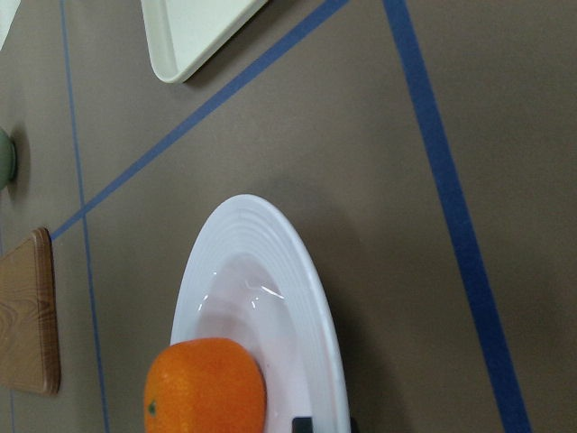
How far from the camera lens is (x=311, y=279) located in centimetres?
13.6

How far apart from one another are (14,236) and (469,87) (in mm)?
731

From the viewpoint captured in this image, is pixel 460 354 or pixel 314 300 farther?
pixel 460 354

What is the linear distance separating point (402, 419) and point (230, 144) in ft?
0.62

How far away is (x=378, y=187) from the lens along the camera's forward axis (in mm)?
198

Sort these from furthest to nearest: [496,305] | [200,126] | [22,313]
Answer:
[22,313] > [200,126] > [496,305]

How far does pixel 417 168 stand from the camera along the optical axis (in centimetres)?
18.4

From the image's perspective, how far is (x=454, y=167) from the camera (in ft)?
0.56

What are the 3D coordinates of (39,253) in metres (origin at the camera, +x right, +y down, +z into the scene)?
(-0.330, 0.050, 0.549)

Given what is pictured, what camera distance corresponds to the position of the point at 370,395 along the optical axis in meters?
0.20

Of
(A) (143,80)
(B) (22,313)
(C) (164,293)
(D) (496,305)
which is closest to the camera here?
(D) (496,305)

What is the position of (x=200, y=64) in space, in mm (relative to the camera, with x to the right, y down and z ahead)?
(-62, -105, 291)

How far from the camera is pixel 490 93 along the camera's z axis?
0.16 m

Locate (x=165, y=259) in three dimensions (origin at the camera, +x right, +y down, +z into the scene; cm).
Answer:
(-10.1, 3.6, 33.9)

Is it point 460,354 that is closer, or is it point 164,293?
point 460,354

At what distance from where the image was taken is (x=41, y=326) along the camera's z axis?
53.5 centimetres

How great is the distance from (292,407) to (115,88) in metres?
0.34

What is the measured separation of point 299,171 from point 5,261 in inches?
25.31

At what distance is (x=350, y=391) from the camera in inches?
8.18

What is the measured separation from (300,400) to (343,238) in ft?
0.26

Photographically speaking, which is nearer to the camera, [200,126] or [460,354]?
[460,354]

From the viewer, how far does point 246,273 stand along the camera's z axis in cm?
21.5

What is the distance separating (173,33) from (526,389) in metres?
0.32
